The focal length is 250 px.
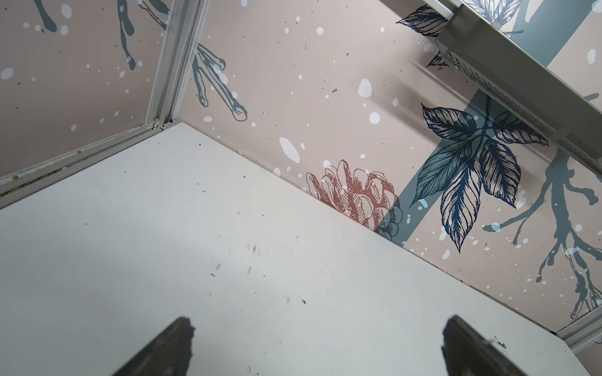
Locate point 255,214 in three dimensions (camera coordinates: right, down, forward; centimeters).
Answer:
(-7.5, 4.2, 43.4)

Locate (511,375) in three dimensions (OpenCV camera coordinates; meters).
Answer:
(0.054, 0.045, 0.063)

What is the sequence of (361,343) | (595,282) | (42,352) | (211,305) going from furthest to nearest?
(595,282) → (361,343) → (211,305) → (42,352)

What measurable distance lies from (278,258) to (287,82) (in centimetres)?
33.3

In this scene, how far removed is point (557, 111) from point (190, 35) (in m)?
0.616

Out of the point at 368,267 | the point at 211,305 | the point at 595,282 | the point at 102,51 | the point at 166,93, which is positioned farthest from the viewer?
the point at 595,282

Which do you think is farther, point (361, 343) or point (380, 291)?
point (380, 291)

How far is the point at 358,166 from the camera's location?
582 mm

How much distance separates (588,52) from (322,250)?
0.600 m

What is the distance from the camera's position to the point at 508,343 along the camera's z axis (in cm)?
51.7

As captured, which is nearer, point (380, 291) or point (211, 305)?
point (211, 305)

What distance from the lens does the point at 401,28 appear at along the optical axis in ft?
1.503

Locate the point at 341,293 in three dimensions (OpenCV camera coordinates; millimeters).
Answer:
(63, 152, 392)

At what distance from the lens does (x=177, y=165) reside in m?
0.429

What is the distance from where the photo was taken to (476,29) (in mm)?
312

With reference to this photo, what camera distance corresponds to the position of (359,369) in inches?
12.30

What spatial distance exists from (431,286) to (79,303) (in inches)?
22.44

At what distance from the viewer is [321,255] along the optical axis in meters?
0.435

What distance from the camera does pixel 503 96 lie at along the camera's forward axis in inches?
13.85

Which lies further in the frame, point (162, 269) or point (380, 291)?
point (380, 291)

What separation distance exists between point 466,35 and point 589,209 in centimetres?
55.7

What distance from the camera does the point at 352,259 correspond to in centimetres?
47.3

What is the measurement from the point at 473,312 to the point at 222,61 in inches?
28.82
